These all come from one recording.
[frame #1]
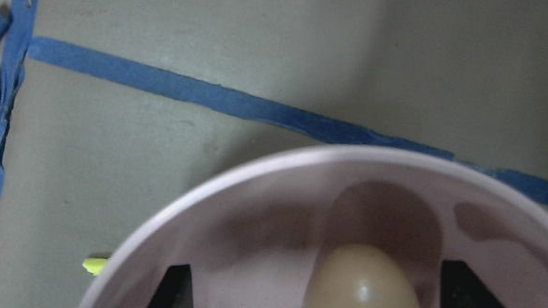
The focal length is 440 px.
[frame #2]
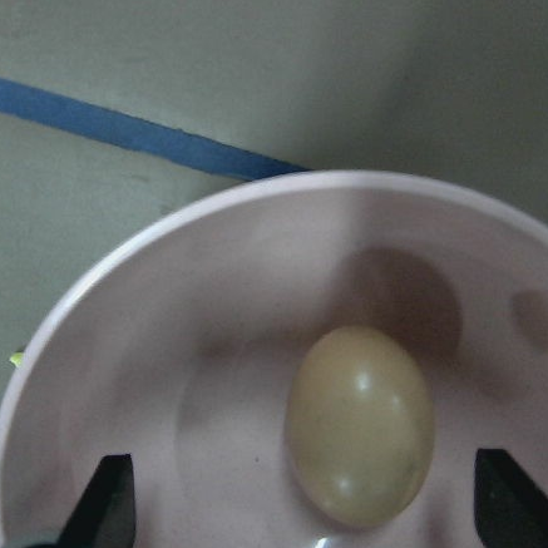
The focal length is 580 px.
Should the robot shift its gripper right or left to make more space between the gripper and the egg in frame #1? left
